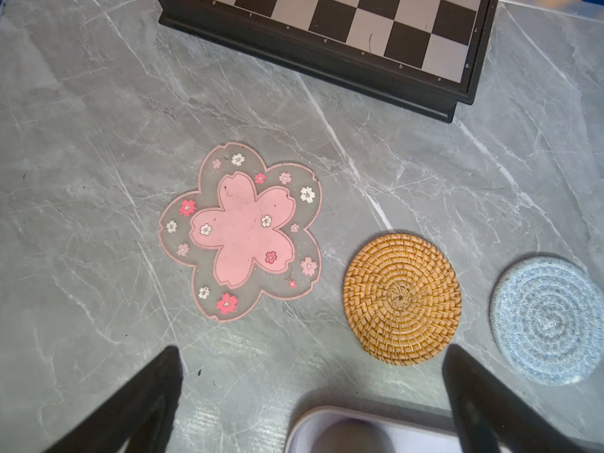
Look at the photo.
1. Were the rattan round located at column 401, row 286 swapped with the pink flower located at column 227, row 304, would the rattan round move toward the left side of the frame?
yes
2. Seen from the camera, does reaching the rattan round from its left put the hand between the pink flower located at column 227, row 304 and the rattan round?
yes
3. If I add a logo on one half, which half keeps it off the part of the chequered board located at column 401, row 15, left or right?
left
